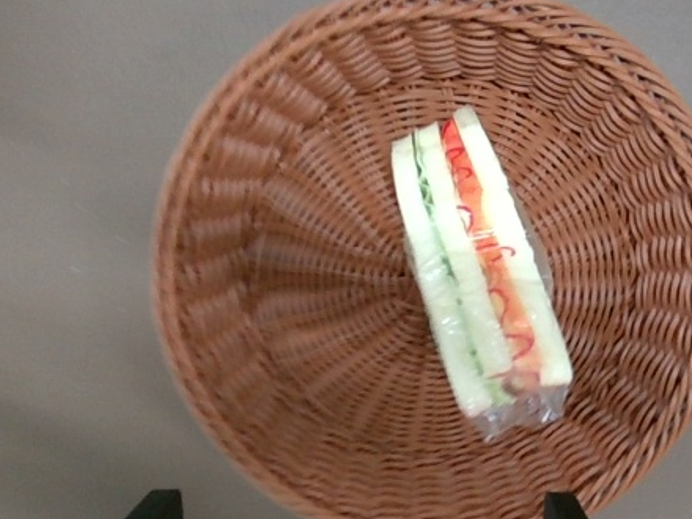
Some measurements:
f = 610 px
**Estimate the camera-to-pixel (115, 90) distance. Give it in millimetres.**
About 370 mm.

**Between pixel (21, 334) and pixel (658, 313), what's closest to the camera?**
Pixel (658, 313) is closest.

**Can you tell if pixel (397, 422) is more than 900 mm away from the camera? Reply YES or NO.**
NO

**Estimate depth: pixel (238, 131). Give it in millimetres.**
About 320 mm.

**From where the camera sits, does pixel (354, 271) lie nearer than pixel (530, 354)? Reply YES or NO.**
NO

